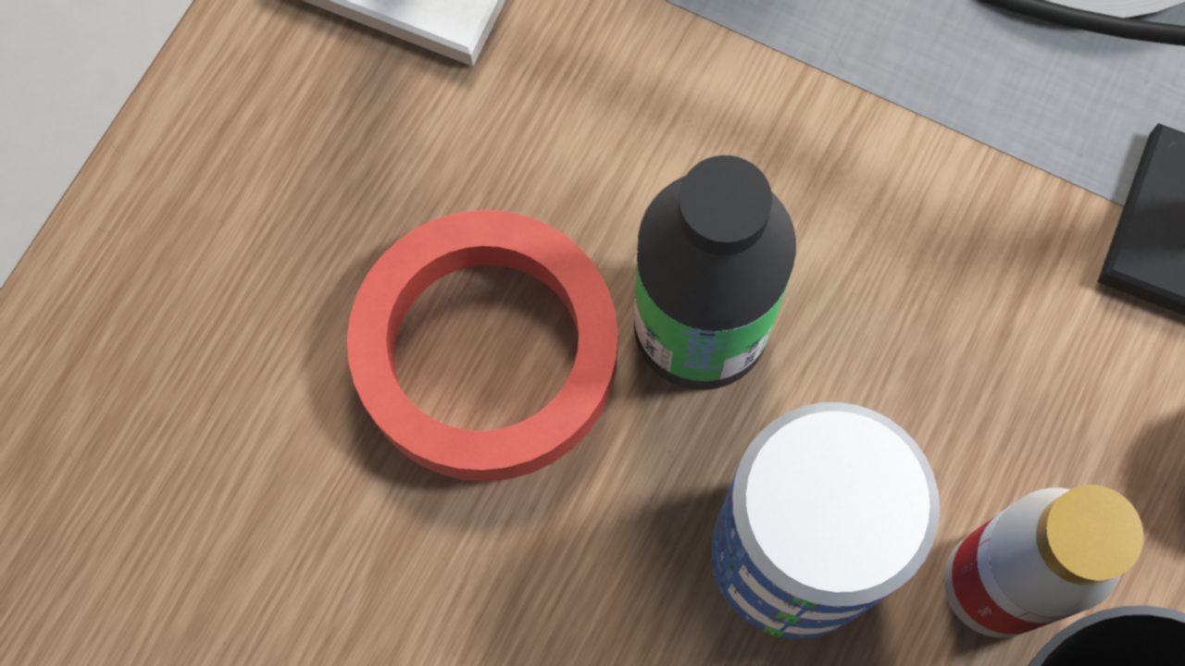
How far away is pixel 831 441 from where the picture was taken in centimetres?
49.6

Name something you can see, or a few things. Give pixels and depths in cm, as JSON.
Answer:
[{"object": "can", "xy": [823, 520], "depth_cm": 48.9}]

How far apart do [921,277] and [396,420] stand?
0.22 metres

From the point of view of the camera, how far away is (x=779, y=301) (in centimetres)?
55.5

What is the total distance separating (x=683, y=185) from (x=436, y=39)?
200mm

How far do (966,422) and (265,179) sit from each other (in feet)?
1.01

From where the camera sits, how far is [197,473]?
62.0 centimetres

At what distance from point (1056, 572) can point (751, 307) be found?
0.13 m

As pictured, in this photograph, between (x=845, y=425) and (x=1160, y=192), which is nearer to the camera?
(x=845, y=425)

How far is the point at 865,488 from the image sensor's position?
0.49 metres

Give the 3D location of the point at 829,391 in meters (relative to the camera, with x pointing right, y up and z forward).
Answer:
(0.096, -0.024, 0.626)

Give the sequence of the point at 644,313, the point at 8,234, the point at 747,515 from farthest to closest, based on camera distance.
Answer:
1. the point at 8,234
2. the point at 644,313
3. the point at 747,515

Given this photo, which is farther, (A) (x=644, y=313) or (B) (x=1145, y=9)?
(B) (x=1145, y=9)

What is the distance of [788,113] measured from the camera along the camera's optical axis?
661 millimetres

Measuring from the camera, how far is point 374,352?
608 millimetres

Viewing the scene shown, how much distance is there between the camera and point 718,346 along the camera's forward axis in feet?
1.85

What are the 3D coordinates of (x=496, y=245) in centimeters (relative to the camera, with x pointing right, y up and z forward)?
(-3.8, 3.5, 62.0)

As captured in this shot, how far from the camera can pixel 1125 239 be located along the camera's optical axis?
62.6 cm
